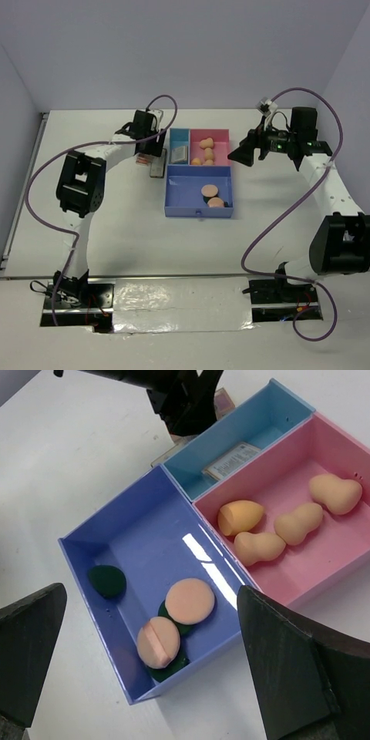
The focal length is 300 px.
### Determine the left-right offset of the tray at column 140, row 540 from the fingertips.
Left by 2.6 centimetres

### Give the depth of the tray at column 140, row 540 relative to the camera.
43.3 centimetres

